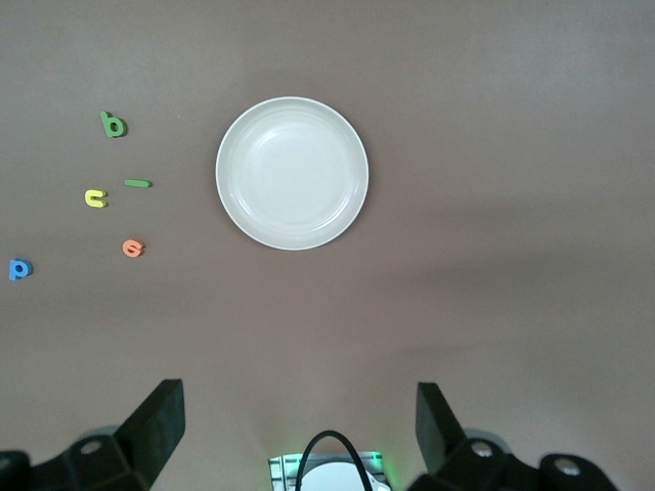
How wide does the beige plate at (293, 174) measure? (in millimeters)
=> approx. 199 mm
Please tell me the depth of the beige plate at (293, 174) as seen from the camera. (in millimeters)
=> approx. 535 mm
